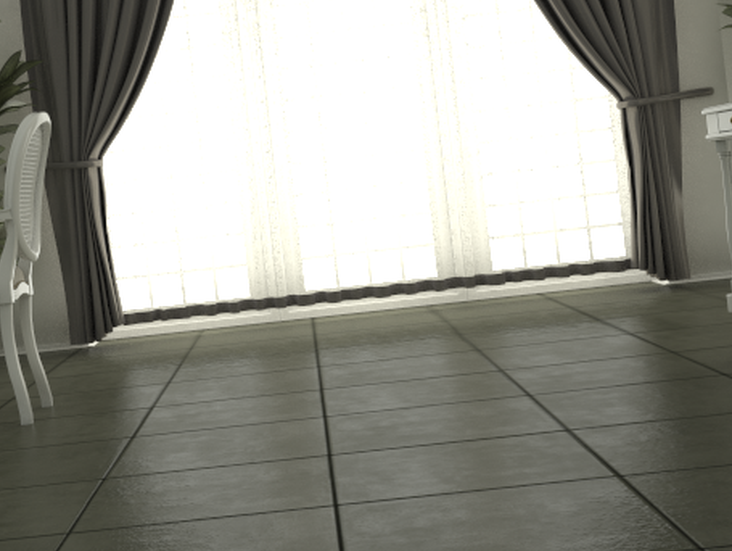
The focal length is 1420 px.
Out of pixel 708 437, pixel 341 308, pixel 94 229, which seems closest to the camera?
pixel 708 437

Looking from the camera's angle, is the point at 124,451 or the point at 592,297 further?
the point at 592,297

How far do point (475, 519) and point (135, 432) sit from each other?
1753 mm

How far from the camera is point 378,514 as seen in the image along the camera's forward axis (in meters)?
3.00

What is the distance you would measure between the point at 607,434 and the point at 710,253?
13.1 feet

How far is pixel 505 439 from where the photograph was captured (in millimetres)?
3692

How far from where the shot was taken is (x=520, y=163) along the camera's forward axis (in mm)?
7311

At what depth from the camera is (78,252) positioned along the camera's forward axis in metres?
7.03

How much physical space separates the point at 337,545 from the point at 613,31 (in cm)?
480

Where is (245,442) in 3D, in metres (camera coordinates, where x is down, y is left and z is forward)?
(0.47, 0.34, 4.02)

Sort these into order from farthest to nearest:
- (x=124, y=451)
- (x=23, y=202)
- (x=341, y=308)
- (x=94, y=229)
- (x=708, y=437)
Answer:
(x=341, y=308)
(x=94, y=229)
(x=23, y=202)
(x=124, y=451)
(x=708, y=437)

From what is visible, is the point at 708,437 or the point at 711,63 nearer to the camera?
the point at 708,437

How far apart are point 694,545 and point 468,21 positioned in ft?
16.3

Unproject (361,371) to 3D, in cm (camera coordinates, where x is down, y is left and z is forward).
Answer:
(35, 2, 527)

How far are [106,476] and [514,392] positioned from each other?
1.35 meters

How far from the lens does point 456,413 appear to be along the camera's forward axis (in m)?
4.15

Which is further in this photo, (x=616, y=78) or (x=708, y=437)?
(x=616, y=78)

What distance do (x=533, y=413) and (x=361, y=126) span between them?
340 centimetres

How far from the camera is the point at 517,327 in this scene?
6154 millimetres

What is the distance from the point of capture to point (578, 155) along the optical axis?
286 inches

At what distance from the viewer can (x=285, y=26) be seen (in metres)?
7.16

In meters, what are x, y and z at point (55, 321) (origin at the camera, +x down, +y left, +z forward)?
(0.24, 1.61, 7.28)

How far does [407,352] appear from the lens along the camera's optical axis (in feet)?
18.7
